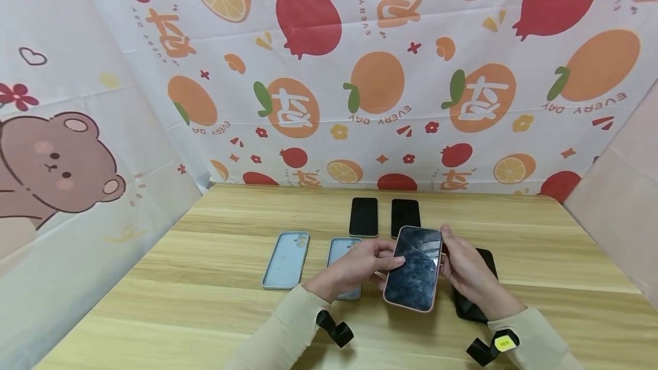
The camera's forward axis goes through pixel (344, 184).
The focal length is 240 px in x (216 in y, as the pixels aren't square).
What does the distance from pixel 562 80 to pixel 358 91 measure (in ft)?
1.342

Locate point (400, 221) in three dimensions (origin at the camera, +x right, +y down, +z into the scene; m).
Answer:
(0.171, 0.125, 0.738)

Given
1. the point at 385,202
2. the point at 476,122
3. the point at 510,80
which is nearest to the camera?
the point at 510,80

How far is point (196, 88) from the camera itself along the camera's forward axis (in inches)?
21.33

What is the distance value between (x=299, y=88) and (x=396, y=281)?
46.0 centimetres

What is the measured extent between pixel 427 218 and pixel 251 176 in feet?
1.703

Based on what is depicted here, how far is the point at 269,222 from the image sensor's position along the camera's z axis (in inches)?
24.09

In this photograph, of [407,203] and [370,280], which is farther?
[407,203]

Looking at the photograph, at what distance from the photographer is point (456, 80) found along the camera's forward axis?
0.483m

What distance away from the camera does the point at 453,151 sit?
60.7cm

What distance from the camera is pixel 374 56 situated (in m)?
0.451

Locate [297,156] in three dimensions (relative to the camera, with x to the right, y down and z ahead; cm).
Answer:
(-12.5, -8.4, 65.2)

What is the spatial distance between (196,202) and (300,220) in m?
0.320

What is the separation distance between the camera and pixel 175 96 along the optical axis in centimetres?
56.4

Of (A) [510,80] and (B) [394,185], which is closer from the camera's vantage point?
(A) [510,80]

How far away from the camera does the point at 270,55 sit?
0.479 meters

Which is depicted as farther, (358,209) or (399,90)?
(358,209)

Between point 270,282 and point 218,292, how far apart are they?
94 mm

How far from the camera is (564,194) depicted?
67.2cm

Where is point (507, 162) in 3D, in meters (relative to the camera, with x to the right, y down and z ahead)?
(0.420, -0.062, 0.623)

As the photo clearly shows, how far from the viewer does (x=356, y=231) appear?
849mm

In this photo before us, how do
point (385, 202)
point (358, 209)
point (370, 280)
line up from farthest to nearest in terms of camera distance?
point (358, 209) → point (385, 202) → point (370, 280)

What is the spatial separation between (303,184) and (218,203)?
0.246m
